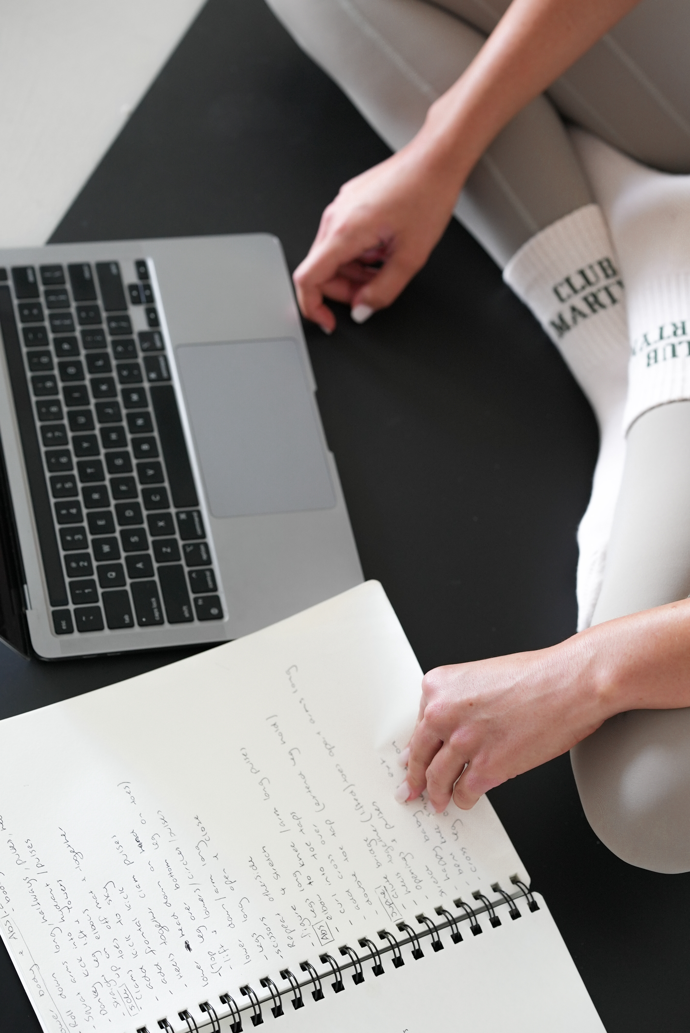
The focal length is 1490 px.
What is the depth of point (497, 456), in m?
1.03
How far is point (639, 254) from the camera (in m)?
1.04
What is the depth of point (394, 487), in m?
1.01
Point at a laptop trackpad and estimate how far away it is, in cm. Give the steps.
Location: (255, 428)
Opposite edges: (220, 345), (288, 510)
Size in pixels = √((288 - 220)² + (510 - 345)²) = 178 px
True size ≈ 11.9 cm
Distance from the camera = focal length × true size / size in pixels = 1490 × 11.9 / 178 = 99.6 cm
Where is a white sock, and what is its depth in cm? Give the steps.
Location: (590, 356)
Opposite edges: (571, 214), (587, 626)
Size in pixels = √((587 - 571)² + (626 - 214)²) = 412 px
True size ≈ 29.1 cm
Distance from the camera = focal length × true size / size in pixels = 1490 × 29.1 / 412 = 105.2 cm
